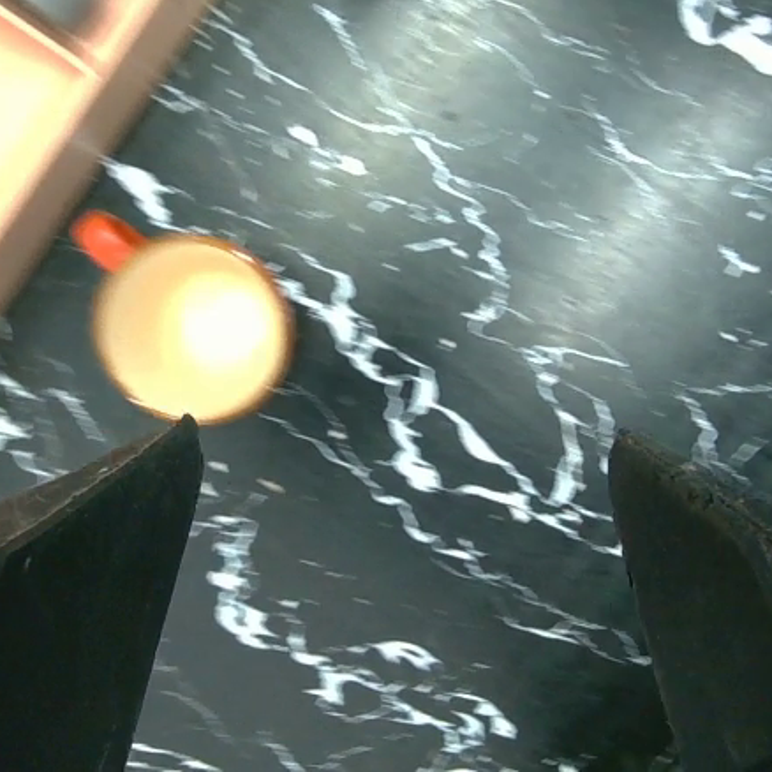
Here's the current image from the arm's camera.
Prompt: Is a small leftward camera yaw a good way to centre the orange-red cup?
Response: yes

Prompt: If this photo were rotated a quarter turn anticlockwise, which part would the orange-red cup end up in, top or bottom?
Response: bottom

